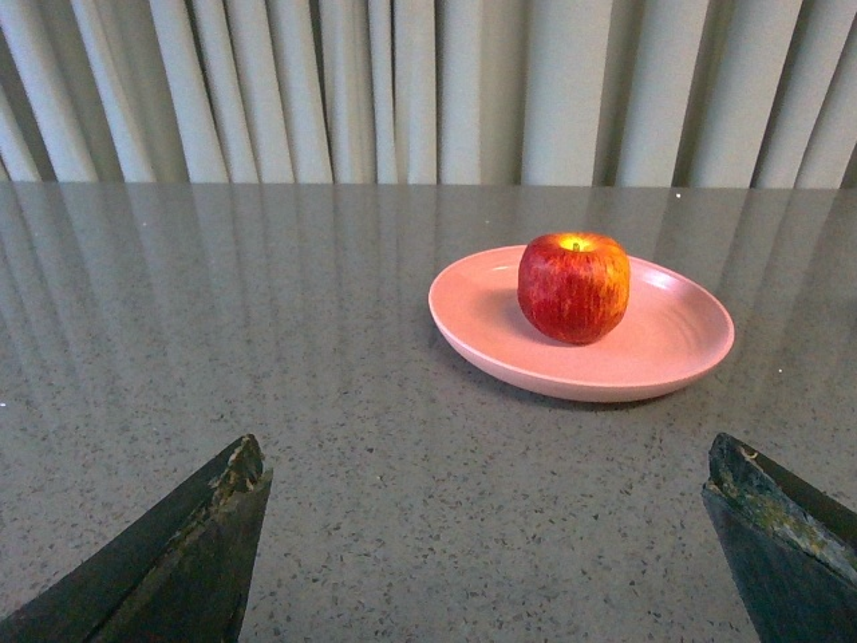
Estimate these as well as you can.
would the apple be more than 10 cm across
no
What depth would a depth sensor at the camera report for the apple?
Around 31.5 cm.
